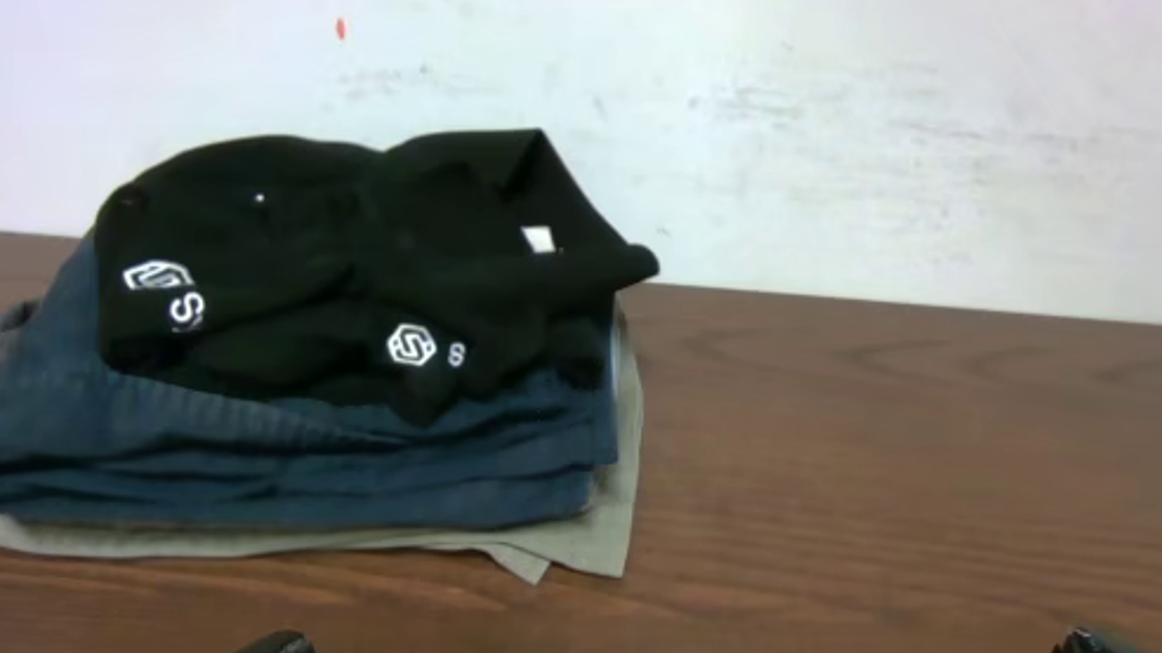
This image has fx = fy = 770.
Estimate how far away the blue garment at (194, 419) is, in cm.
29.5
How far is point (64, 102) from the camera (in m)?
0.528
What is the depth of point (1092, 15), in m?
0.522
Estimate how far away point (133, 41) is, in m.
0.510
